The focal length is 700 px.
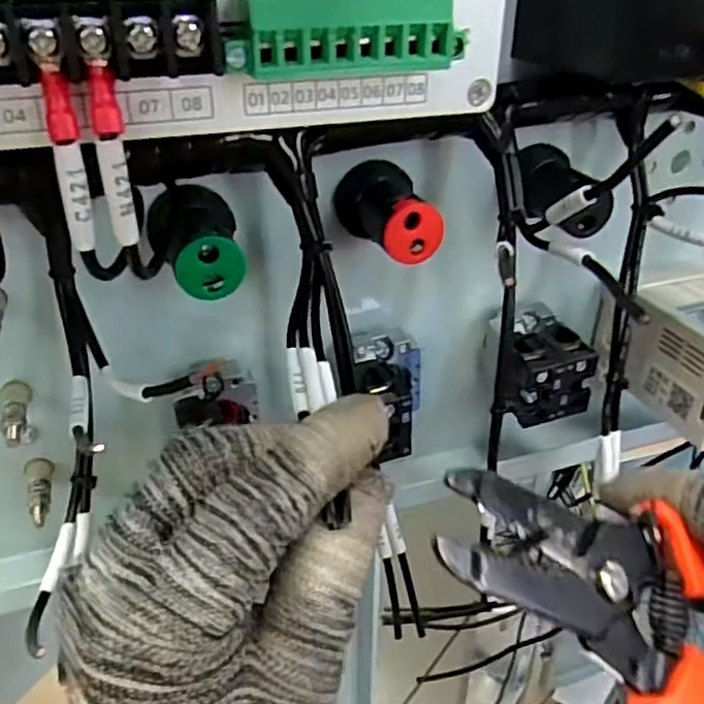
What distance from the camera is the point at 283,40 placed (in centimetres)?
13.1

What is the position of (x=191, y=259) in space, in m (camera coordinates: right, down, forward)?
(-0.046, -0.027, 0.201)

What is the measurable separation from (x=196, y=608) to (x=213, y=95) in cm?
11.0

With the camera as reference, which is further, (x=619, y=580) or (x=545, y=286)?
(x=545, y=286)

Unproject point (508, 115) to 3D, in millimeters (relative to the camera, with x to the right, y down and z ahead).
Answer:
(51, -77, 227)

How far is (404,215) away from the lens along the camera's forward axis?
21.8 centimetres

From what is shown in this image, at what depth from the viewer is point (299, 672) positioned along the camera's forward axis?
172mm

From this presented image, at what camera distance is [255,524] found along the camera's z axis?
0.16 meters

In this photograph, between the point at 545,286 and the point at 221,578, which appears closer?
the point at 221,578

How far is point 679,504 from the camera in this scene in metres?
0.18

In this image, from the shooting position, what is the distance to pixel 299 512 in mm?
162

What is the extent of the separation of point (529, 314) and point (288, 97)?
0.17 metres

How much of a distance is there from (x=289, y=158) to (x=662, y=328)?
0.17 meters

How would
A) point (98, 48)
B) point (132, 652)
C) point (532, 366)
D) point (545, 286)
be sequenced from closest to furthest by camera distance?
point (98, 48)
point (132, 652)
point (532, 366)
point (545, 286)

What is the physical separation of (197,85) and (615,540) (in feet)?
0.47

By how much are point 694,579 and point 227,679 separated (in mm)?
122

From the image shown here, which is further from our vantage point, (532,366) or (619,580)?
(532,366)

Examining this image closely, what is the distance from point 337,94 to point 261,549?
103 millimetres

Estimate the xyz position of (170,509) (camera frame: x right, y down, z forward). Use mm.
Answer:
(-44, 38, 170)

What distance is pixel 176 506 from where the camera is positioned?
171 mm

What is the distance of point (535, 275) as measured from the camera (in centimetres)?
29.5

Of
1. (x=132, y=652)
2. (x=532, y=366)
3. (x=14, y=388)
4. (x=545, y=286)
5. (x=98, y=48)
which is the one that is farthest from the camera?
(x=545, y=286)

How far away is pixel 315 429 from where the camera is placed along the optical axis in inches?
6.67
